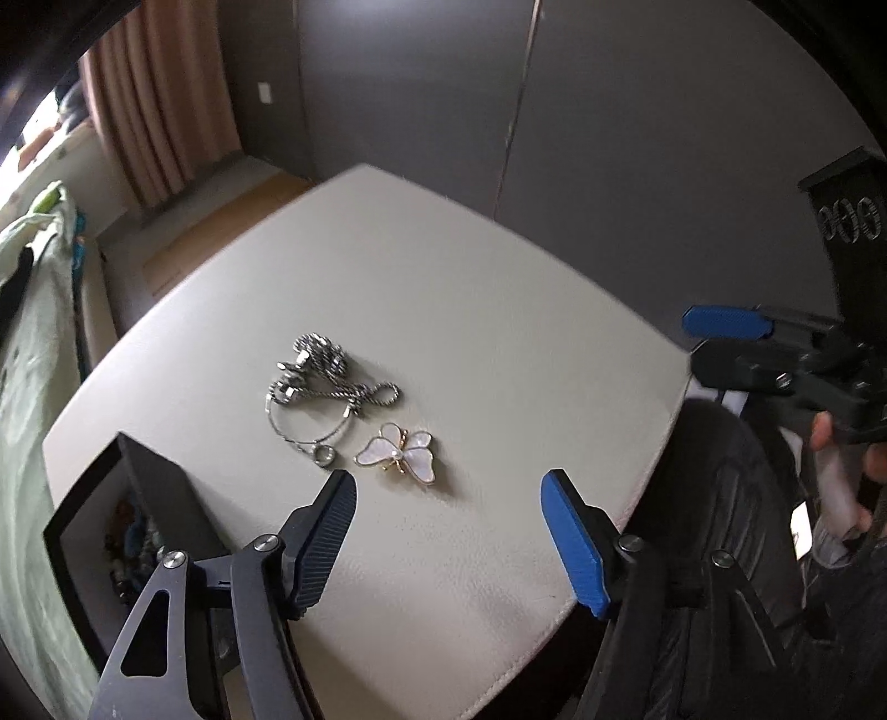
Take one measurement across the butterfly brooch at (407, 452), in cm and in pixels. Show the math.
True size ≈ 3.5 cm
Edges: (369, 441), (432, 460)
Size in pixels = √((432 - 369)² + (460 - 441)²) = 66 px
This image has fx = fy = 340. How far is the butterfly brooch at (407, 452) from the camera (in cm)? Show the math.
Distance from the camera = focal length · true size / size in pixels = 340 · 3.5 / 66 = 18.0 cm
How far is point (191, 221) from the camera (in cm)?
91.9
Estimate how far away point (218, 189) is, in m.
1.02
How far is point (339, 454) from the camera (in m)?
0.17
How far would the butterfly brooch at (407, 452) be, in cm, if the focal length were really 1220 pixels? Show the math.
Distance from the camera = focal length · true size / size in pixels = 1220 · 3.5 / 66 = 64.7 cm
